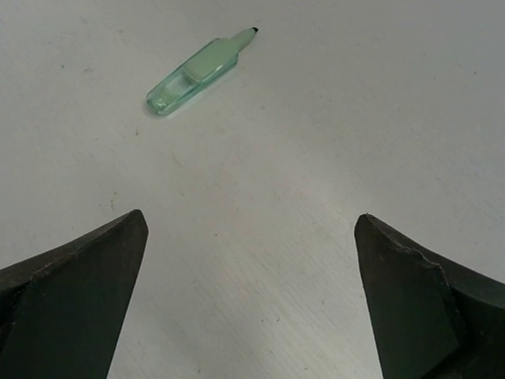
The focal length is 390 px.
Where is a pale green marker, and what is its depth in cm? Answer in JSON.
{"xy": [218, 57], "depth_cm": 31.4}
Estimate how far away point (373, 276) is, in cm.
12.8
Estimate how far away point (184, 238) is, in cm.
27.0
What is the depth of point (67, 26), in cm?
31.5
